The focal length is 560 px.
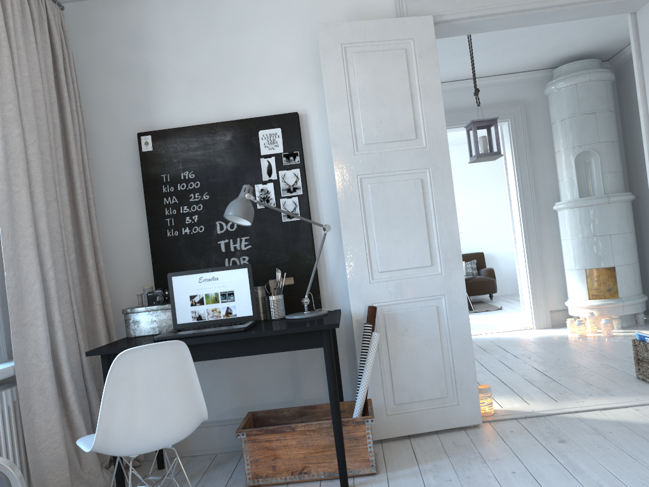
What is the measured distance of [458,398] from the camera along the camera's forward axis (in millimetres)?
3155

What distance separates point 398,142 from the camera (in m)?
3.16

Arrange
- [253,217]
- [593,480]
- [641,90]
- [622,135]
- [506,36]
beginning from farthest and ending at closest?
[622,135] > [506,36] > [641,90] > [253,217] > [593,480]

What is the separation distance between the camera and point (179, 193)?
327 centimetres

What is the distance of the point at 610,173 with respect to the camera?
562 centimetres

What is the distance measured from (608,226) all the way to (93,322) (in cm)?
483

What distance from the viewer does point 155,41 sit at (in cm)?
333

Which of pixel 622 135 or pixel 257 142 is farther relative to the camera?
pixel 622 135

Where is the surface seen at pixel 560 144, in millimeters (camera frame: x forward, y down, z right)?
(5853, -1134, 2459)

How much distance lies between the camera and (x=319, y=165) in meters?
3.29

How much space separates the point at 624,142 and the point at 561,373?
3285 millimetres

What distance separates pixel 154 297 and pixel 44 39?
148 centimetres

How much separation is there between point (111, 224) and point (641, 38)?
3.38 m

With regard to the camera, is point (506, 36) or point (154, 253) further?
point (506, 36)

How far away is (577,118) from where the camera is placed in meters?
5.68

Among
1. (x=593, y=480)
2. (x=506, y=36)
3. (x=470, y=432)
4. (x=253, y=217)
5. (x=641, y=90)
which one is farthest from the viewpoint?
(x=506, y=36)

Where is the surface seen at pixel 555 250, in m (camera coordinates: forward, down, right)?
(6.21, -0.04, 2.55)

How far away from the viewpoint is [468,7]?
10.5 feet

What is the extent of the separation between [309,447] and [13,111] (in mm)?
2068

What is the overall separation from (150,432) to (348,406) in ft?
3.96

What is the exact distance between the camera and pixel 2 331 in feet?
8.66

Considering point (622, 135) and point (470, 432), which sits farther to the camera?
point (622, 135)

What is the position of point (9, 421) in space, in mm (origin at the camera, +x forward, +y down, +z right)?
(2449, 730, -1371)
